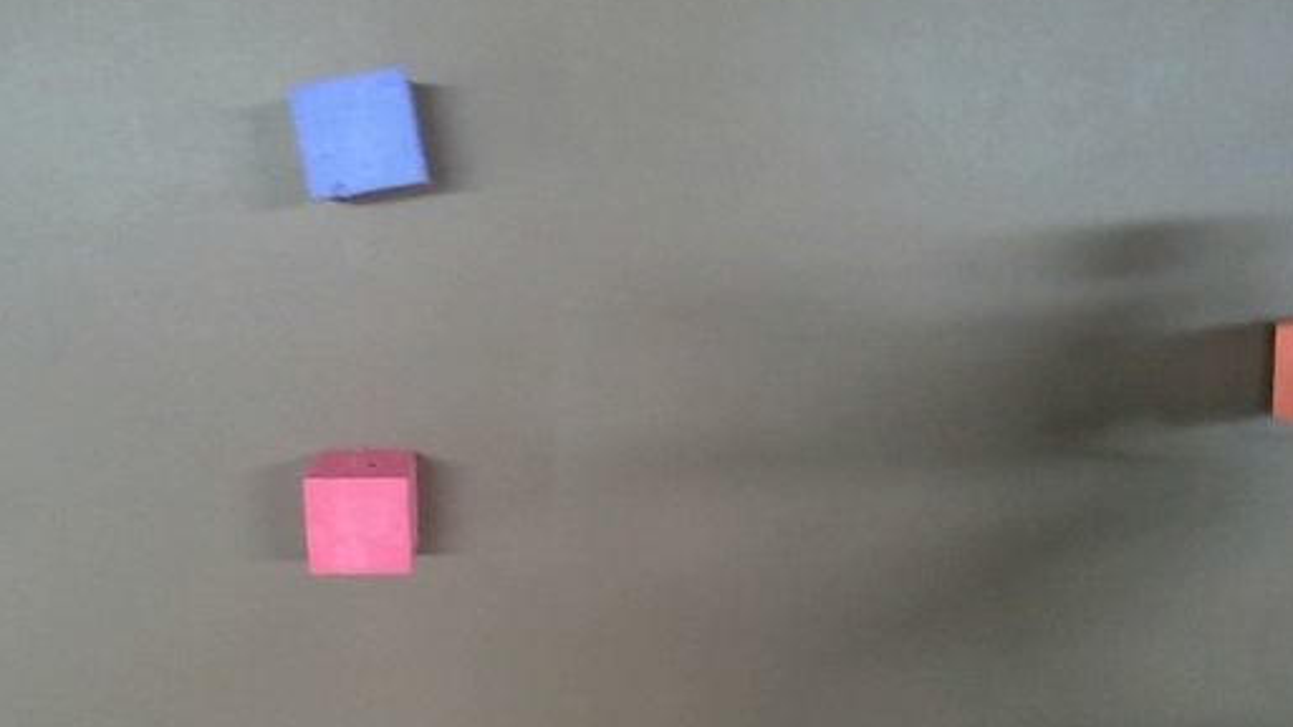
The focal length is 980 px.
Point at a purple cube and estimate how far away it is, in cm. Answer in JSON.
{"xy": [357, 130], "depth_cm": 51.9}
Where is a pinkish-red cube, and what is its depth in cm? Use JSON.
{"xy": [357, 490], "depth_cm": 56.7}
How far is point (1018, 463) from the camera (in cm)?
63.6
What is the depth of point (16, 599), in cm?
63.5
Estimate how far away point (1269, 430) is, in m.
0.637
